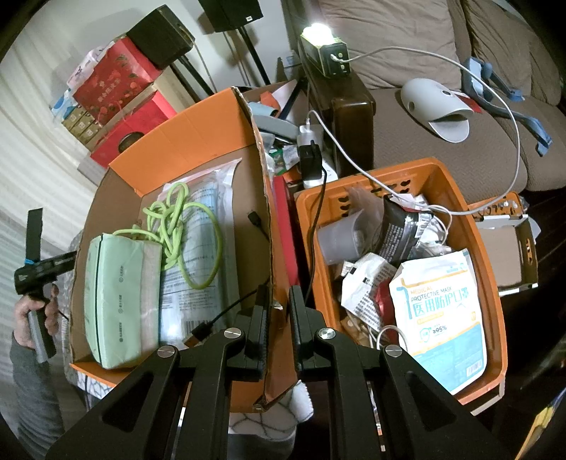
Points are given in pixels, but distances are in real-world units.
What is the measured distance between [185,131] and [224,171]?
84mm

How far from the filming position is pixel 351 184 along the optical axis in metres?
0.288

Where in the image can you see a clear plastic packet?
(209,248)

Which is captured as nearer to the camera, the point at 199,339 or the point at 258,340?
the point at 258,340

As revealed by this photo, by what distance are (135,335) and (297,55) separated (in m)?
0.998

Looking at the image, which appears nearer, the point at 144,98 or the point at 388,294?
the point at 388,294

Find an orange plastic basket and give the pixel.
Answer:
(492, 283)

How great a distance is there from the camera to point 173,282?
0.209 meters

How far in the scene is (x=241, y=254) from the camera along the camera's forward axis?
0.217 metres

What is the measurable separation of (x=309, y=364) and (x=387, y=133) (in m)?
0.544

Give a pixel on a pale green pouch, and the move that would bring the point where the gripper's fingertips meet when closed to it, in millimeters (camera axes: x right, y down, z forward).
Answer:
(120, 297), offset (-143, 20, 25)

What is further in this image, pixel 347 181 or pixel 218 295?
pixel 347 181

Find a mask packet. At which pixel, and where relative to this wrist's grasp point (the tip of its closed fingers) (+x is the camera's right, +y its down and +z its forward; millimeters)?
(442,311), offset (184, 49, 53)

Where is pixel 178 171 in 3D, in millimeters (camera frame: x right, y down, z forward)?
(-157, -102, 308)

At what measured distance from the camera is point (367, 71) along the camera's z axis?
19.29 inches

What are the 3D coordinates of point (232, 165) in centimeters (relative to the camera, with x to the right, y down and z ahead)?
(-6.0, -9.2, 27.1)

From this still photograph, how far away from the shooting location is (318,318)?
0.092m

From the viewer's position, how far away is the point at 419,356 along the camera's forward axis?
0.163 m

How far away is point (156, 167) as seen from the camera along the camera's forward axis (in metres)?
0.291

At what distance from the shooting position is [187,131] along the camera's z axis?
254mm

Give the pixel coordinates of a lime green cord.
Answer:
[177, 226]

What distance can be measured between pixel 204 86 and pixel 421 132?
789mm
